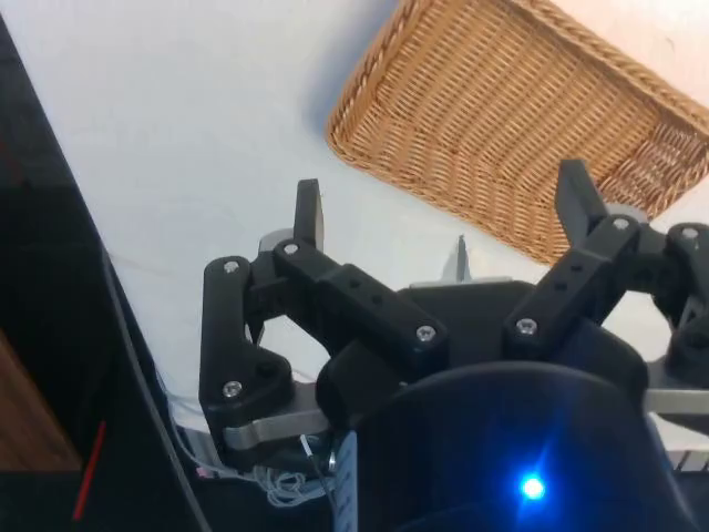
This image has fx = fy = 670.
Compute the depth of the surface at (x=228, y=233) in camera coordinates. Answer in a sentence.
Answer:
Looking through the camera, the surface at (x=228, y=233) is about 70.5 cm away.
Compute the depth of the surface at (x=306, y=335) in camera coordinates. Answer in a sentence.
Answer:
Looking through the camera, the surface at (x=306, y=335) is about 82.0 cm away.
Compute the depth of the surface at (x=33, y=358) in camera coordinates. Answer in a sentence.
Answer:
Looking through the camera, the surface at (x=33, y=358) is about 130.0 cm away.
Compute the depth of the surface at (x=83, y=447) in camera coordinates. Answer in a sentence.
Answer:
Looking through the camera, the surface at (x=83, y=447) is about 113.2 cm away.
Compute the depth of the surface at (x=142, y=164) in camera coordinates. Answer in a sentence.
Answer:
Looking through the camera, the surface at (x=142, y=164) is about 64.5 cm away.
Compute the depth of the surface at (x=513, y=178) in camera coordinates. Answer in a sentence.
Answer:
Looking through the camera, the surface at (x=513, y=178) is about 63.2 cm away.
what depth is the surface at (x=396, y=164) at
Answer in a sentence.
Answer:
Along the camera's viewing axis, the surface at (x=396, y=164) is 58.1 cm out.
How far is it from the surface at (x=33, y=358) over to the surface at (x=228, y=233)? Answer in a sentence.
Answer:
Going straight from the surface at (x=33, y=358) to the surface at (x=228, y=233) covers 79.3 cm.
